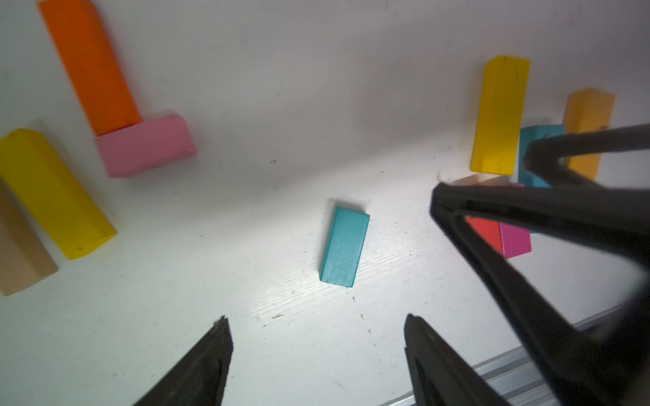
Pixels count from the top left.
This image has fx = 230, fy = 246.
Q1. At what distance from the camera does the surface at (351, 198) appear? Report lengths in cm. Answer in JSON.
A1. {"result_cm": 18.8}

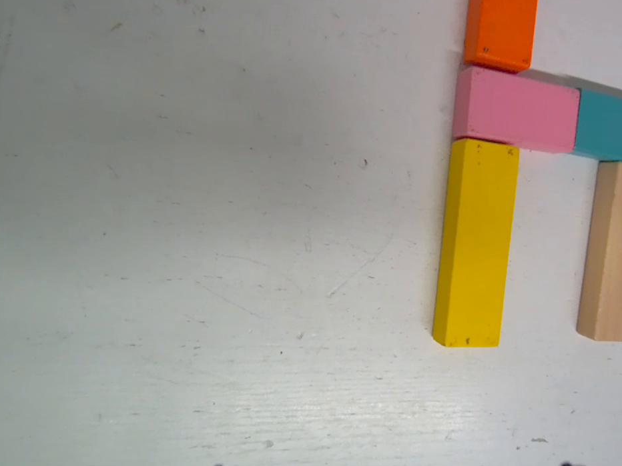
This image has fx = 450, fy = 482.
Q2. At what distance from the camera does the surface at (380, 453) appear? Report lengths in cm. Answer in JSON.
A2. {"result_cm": 21.1}

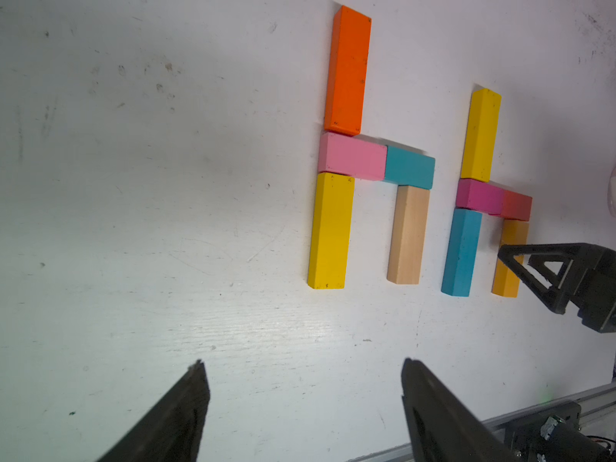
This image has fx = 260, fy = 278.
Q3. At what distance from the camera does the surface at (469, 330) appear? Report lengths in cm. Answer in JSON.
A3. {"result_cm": 31.4}

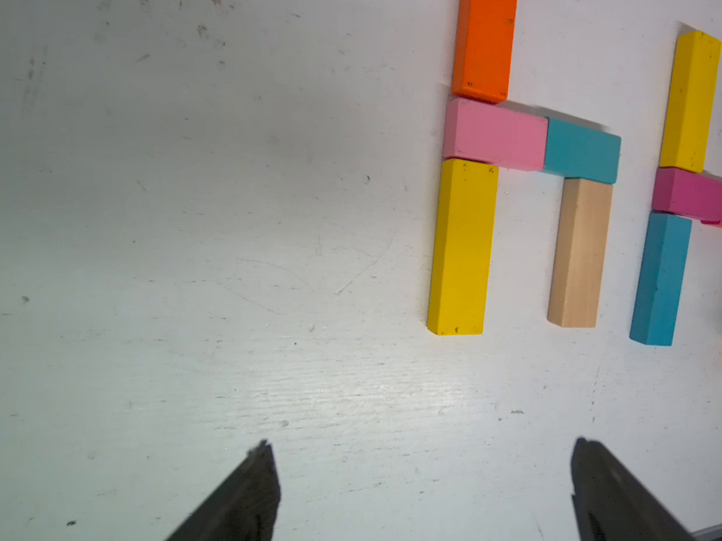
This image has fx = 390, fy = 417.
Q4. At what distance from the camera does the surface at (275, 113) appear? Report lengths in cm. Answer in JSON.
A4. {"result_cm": 18.7}

